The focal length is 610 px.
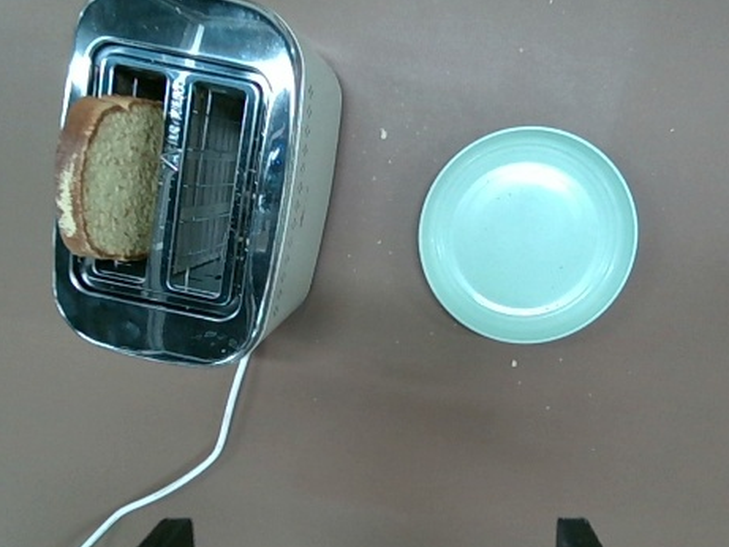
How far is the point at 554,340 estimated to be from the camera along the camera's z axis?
584mm

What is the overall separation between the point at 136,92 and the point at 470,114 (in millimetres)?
282

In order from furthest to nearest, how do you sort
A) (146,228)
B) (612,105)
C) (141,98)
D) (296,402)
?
(296,402) → (612,105) → (146,228) → (141,98)

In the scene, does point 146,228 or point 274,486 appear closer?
point 146,228

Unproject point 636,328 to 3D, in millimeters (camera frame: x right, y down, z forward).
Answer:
(264, 53, 573)

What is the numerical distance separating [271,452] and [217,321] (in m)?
0.26

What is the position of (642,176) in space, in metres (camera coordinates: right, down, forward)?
(0.258, -0.090, 0.550)

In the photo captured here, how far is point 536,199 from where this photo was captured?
557mm

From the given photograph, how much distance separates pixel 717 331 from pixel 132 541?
0.65 m

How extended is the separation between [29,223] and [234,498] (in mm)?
344

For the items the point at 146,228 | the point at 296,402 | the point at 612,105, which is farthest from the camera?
the point at 296,402

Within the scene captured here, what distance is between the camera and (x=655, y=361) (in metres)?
0.58

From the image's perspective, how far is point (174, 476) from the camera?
2.148 ft

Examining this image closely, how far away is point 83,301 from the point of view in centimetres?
43.4

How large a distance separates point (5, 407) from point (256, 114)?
1.539 feet

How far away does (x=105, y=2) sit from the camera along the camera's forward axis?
0.40m

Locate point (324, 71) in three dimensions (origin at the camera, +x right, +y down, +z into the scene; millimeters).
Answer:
(-30, -159, 496)

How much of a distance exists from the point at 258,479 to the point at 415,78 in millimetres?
432

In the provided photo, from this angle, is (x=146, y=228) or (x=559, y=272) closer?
(x=146, y=228)

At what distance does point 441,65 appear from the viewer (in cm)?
55.6

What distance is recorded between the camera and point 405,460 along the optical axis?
2.042ft

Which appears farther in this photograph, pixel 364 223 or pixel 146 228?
pixel 364 223

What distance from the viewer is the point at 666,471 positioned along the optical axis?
0.59 meters
